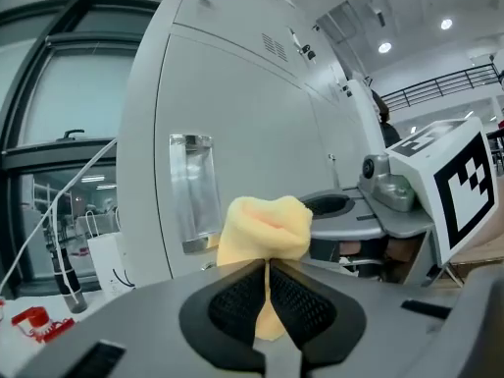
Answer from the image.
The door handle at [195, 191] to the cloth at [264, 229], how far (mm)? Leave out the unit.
84
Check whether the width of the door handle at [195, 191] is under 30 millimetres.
no
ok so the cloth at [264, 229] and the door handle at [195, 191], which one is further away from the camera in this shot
door handle
